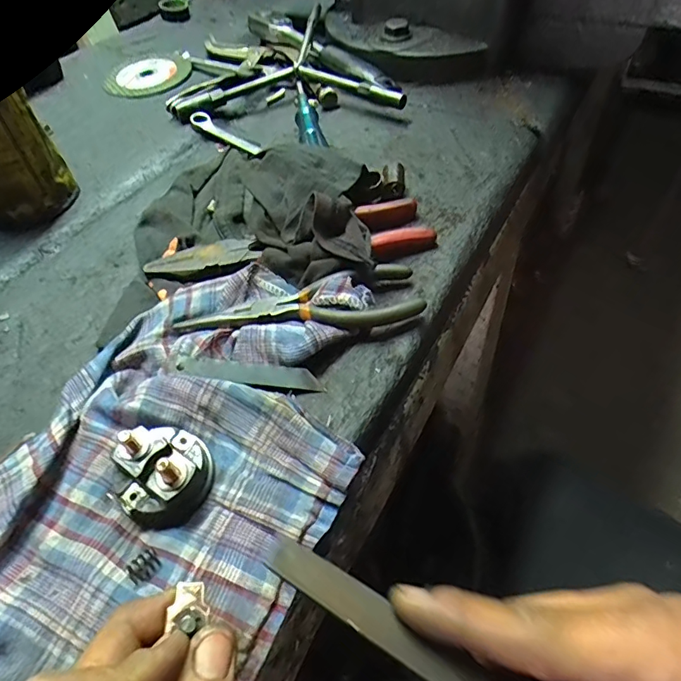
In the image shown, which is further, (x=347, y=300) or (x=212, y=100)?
(x=212, y=100)

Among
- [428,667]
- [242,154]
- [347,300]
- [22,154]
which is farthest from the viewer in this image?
[242,154]

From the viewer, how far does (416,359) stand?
0.980ft

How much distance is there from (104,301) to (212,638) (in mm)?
238

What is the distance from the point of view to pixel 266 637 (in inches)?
8.16

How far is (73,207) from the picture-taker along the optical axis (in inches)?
15.63

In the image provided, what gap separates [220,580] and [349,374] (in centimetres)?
12.6

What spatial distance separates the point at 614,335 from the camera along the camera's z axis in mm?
1424

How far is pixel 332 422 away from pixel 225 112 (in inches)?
15.33

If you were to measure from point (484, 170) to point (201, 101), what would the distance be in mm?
285

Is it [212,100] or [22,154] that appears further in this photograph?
[212,100]

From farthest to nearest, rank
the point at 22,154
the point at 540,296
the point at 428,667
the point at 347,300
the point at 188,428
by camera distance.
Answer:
the point at 540,296, the point at 22,154, the point at 347,300, the point at 188,428, the point at 428,667

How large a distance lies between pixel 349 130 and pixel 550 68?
216mm

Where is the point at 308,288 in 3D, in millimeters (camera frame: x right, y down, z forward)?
(-21, -33, 307)

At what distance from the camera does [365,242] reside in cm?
32.7

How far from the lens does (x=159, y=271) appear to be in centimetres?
32.8

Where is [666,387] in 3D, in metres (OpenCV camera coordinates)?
(0.899, 0.128, 1.317)

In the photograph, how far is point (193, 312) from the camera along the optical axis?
0.304 m

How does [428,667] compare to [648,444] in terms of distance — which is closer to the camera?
[428,667]

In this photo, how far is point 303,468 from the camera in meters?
0.243

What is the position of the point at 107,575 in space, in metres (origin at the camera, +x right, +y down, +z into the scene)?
(-0.105, 0.106, 0.215)

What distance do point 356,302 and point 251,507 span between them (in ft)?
0.439

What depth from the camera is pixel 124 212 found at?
1.298ft
